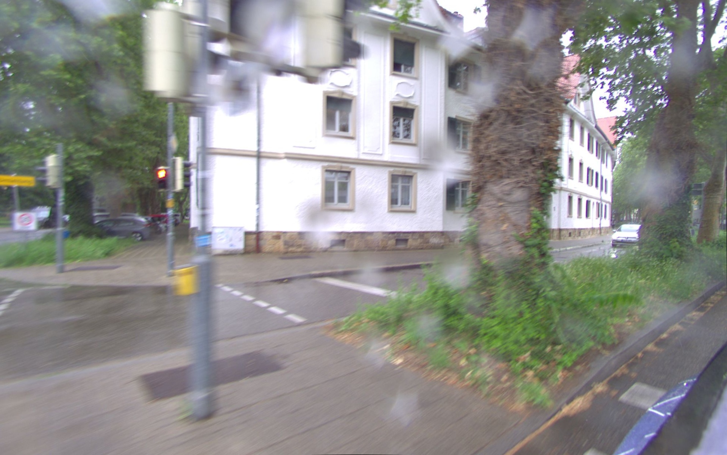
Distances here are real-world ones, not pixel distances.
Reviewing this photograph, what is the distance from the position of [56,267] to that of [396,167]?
12.6m

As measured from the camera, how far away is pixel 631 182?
245ft

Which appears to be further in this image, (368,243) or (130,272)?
(368,243)

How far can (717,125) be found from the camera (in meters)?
12.0

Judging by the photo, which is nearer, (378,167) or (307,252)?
(307,252)

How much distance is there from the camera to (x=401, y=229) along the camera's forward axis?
56.0 ft

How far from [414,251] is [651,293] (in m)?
9.55

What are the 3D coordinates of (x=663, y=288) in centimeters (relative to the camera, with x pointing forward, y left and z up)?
(708, -574, -118)

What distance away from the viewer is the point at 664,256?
30.7ft

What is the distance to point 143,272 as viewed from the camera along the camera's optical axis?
10572 mm

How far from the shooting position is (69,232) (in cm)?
1081

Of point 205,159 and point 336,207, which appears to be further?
point 336,207

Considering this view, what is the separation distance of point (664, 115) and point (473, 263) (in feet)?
29.5

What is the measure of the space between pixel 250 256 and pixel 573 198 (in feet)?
89.2

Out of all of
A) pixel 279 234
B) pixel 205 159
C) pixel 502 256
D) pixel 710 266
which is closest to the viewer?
pixel 502 256

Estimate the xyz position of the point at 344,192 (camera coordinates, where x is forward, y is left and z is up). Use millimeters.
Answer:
(16622, 611, 1287)

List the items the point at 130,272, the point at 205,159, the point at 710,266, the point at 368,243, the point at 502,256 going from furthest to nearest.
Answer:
the point at 368,243 > the point at 205,159 > the point at 130,272 > the point at 710,266 > the point at 502,256

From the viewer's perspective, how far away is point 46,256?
12.5 metres

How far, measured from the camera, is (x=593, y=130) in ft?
115

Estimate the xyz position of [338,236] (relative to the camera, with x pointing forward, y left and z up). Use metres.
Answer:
(15.81, 0.85, -0.55)

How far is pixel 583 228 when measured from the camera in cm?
3191

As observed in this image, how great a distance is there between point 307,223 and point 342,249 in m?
1.86

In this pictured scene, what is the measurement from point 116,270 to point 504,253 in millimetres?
10816
